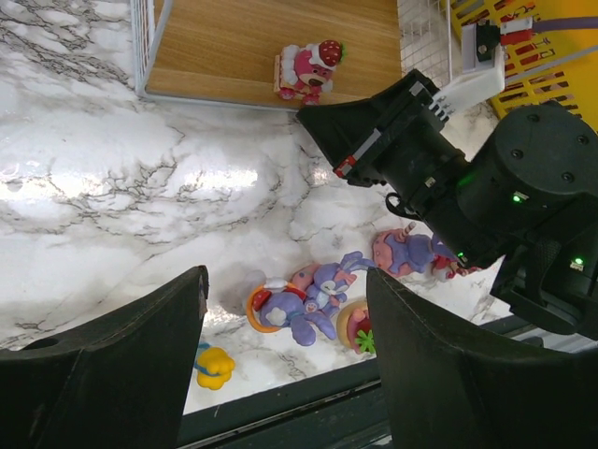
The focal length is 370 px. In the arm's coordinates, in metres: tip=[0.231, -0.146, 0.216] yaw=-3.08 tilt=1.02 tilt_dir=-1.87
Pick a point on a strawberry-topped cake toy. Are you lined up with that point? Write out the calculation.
Strawberry-topped cake toy: at (304, 70)
Going straight down, the gripper lands at: (181, 259)
Offset right in the image ≈ 0.089 m
Offset up in the image ≈ 0.166 m
Image right, in the arm's axes = (cos(yaw), sin(yaw)) = (cos(-3.08), sin(-3.08)) = (-0.998, -0.062)
Image up, in the arm's axes = (-sin(yaw), cos(yaw)) = (0.062, -0.998)
Move = offset right × image right + offset up × image up = 0.089 × (-0.998, -0.062) + 0.166 × (0.062, -0.998) = (-0.079, -0.171) m
New position = tip + move = (0.231, -0.146) + (-0.079, -0.171) = (0.152, -0.317) m
Distance to move = √((-0.079)² + (-0.171)²) = 0.188 m
Lined up (within 0.02 m)? 0.188 ≥ 0.02, so no
